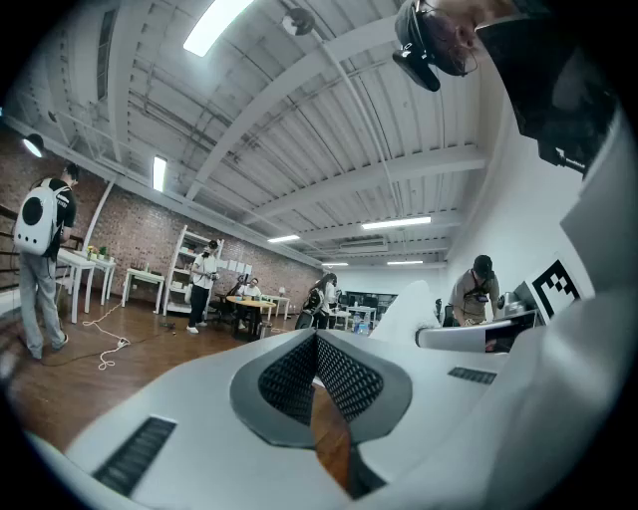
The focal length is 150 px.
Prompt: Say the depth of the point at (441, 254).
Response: 460.5cm

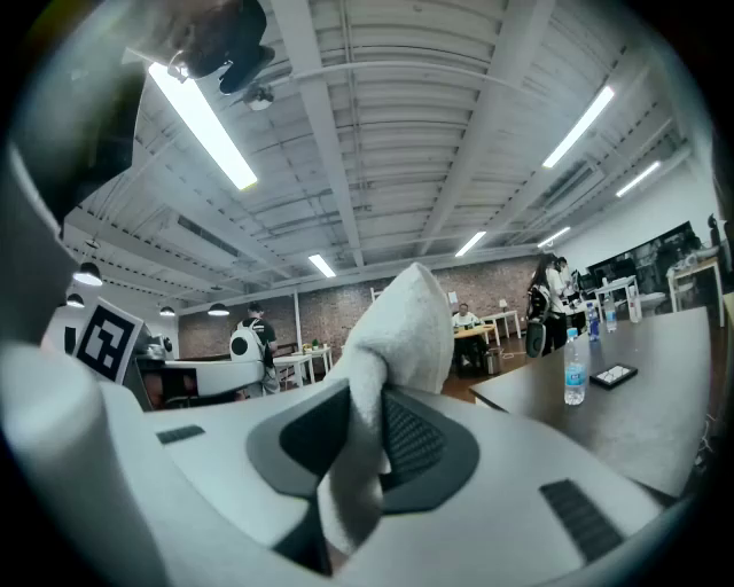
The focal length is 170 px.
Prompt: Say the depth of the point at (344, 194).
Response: 191.3cm

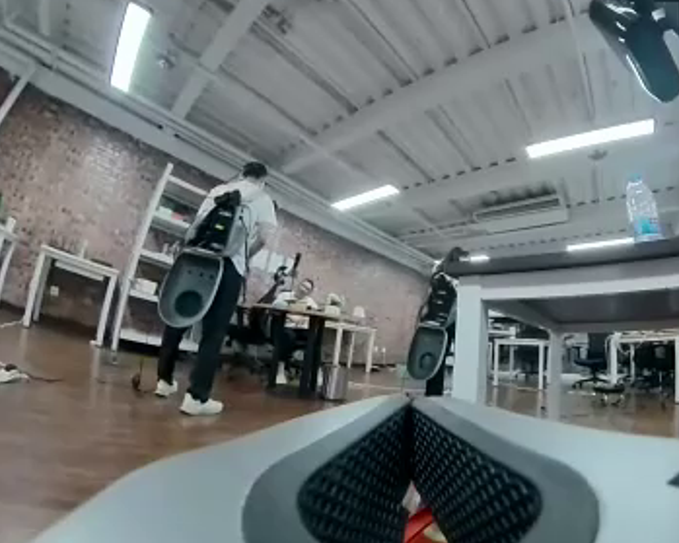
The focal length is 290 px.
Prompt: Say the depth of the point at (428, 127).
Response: 310.5cm

